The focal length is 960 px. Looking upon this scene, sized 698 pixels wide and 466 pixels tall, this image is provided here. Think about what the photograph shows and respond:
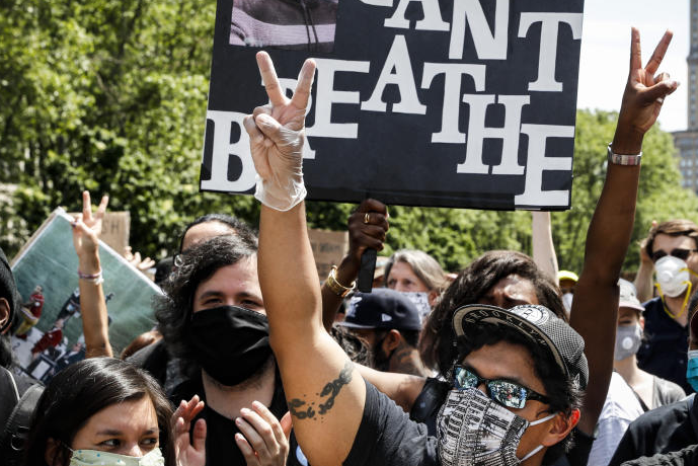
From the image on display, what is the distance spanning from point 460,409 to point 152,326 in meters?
2.88

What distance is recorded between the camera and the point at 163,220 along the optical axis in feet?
50.0

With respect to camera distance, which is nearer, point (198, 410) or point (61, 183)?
point (198, 410)

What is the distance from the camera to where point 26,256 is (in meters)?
5.00

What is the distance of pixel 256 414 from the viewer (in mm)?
2834

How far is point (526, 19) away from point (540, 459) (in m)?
1.76

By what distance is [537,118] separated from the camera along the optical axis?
351 cm

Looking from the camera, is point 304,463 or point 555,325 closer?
point 555,325

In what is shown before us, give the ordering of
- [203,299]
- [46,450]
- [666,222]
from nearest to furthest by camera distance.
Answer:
[46,450] → [203,299] → [666,222]

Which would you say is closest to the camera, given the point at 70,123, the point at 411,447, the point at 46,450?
the point at 411,447

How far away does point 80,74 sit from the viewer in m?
16.7

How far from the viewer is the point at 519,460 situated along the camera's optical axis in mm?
2406

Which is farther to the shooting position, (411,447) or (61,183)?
(61,183)

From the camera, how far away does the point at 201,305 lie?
3.44 m

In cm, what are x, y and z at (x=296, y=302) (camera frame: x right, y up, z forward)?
(-12, -16, 225)

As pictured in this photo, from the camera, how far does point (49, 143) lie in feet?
63.3

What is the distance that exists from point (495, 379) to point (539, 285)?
3.50 ft

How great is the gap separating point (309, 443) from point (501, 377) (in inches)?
21.0

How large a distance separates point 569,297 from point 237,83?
3.19 meters

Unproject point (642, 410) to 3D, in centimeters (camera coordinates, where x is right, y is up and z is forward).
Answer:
(130, -79, 420)

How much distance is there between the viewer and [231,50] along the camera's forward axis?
3512 millimetres

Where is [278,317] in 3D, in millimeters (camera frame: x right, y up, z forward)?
(-166, -198, 2256)

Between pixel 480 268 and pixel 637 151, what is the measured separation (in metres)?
0.78
